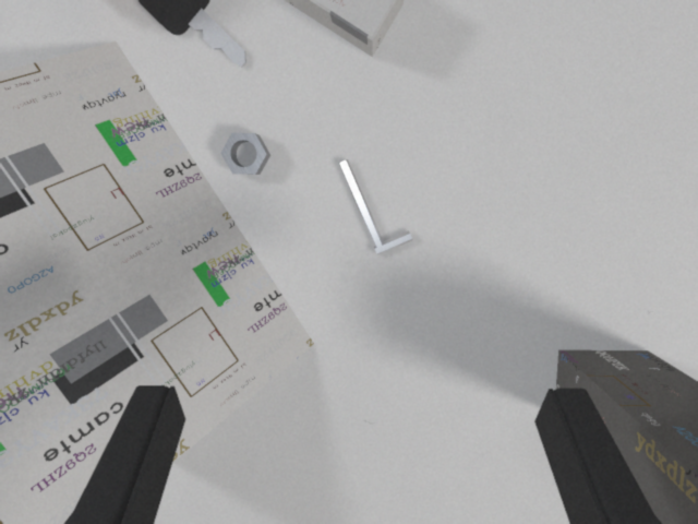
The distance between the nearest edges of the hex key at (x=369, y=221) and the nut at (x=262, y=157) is 1 inch.
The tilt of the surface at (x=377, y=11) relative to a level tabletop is 1°.
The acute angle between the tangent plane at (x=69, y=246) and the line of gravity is 49°.
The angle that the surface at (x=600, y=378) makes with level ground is 90°.
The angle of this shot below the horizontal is 80°.
